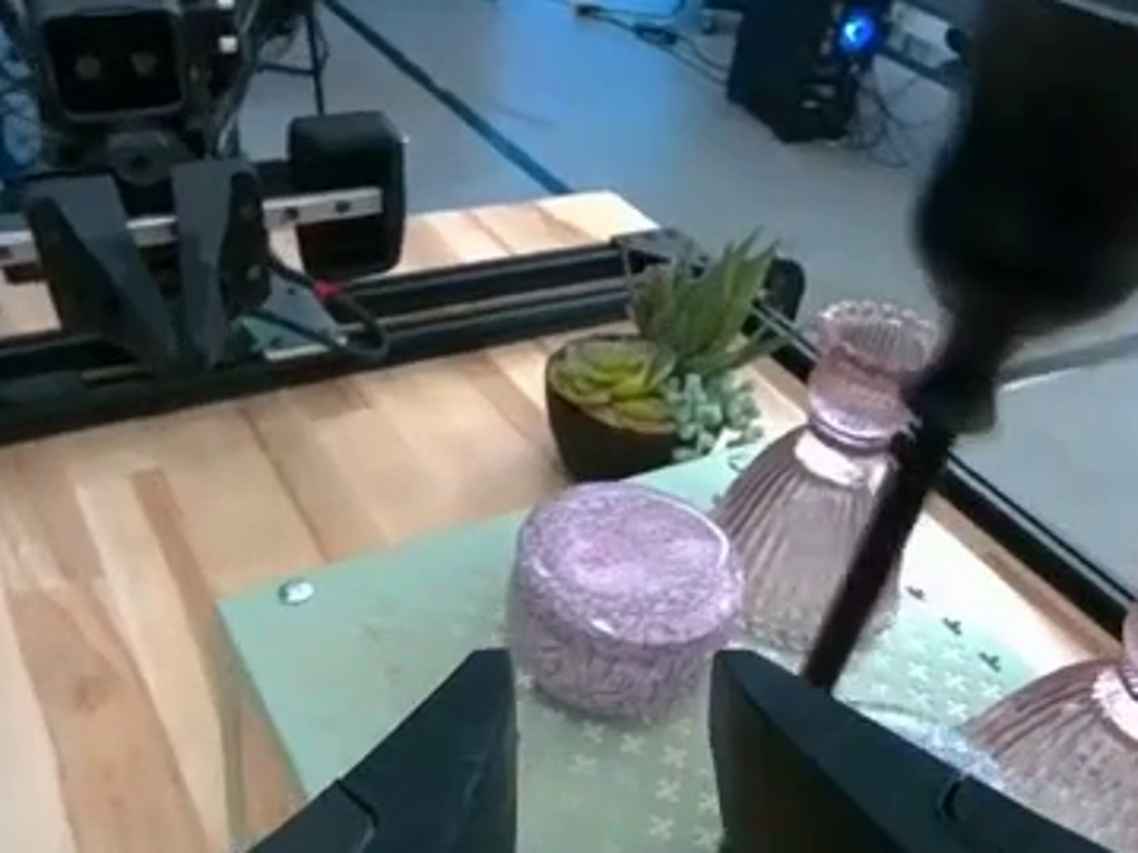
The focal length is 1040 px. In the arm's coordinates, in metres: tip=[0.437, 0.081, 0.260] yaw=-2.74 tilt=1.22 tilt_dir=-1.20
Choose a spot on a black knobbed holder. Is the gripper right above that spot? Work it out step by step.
Black knobbed holder: at (1123, 61)
Where the gripper would land: below the picture
Offset right in the picture ≈ 0.043 m
Offset up in the picture ≈ 0.036 m
Picture right, in the arm's axes = (cos(yaw), sin(yaw)) = (cos(-2.74), sin(-2.74)) = (-0.920, -0.391)
Picture up, in the arm's axes = (-sin(yaw), cos(yaw)) = (0.391, -0.920)
Move = offset right · picture right + offset up · picture up = 0.043 · (-0.920, -0.391) + 0.036 · (0.391, -0.920) = (-0.025, -0.050) m
Target = tip + move = (0.437, 0.081) + (-0.025, -0.050) = (0.412, 0.031) m
Distance to move = √((-0.025)² + (-0.050)²) = 0.056 m
Lined up (within 0.02 m)? 0.056 ≥ 0.02, so no
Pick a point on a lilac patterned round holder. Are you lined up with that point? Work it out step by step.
Lilac patterned round holder: at (622, 594)
Where the gripper would land: below the picture
Offset right in the picture ≈ 0.019 m
Offset up in the picture ≈ 0.120 m
Picture right, in the arm's axes = (cos(yaw), sin(yaw)) = (cos(-2.74), sin(-2.74)) = (-0.920, -0.391)
Picture up, in the arm's axes = (-sin(yaw), cos(yaw)) = (0.391, -0.920)
Move = offset right · picture right + offset up · picture up = 0.019 · (-0.920, -0.391) + 0.120 · (0.391, -0.920) = (0.029, -0.118) m
Target = tip + move = (0.437, 0.081) + (0.029, -0.118) = (0.466, -0.037) m
Distance to move = √(0.029² + (-0.118)²) = 0.122 m
Lined up (within 0.02 m)? 0.122 ≥ 0.02, so no
